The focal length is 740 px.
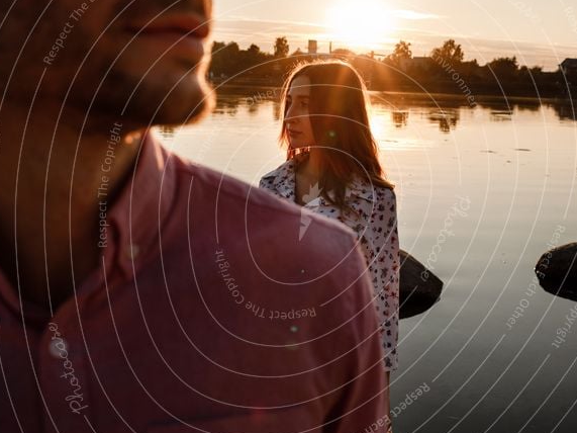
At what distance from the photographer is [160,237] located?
1.08 m

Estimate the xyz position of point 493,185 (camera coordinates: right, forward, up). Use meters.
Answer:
(4.12, 14.71, 0.62)

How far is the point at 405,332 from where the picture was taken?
8.26 metres

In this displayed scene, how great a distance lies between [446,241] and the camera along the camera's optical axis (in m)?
11.9

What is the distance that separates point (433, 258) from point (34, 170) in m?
10.1

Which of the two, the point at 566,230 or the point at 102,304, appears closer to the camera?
the point at 102,304

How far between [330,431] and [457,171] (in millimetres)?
16086

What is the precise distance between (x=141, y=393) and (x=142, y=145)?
35cm

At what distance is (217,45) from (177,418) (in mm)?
1157

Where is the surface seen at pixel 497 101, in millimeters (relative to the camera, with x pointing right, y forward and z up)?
(8815, 30979, 4830)

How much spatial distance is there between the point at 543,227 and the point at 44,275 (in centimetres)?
1337

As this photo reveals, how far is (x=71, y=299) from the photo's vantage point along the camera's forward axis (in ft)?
3.40

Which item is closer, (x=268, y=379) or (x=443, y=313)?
(x=268, y=379)

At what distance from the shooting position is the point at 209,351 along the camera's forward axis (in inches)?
41.7

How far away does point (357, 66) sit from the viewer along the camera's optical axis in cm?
306

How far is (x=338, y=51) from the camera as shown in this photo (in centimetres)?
291

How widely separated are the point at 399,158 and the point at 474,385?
9.01 m

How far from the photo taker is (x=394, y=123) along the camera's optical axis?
16.1m

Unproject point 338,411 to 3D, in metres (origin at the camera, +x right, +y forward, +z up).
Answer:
(0.08, 1.14, -0.30)

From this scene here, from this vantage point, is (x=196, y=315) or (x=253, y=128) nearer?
(x=196, y=315)

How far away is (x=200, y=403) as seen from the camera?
42.2 inches

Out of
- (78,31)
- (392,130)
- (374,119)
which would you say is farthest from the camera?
(392,130)

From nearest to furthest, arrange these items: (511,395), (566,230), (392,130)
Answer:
(511,395)
(566,230)
(392,130)
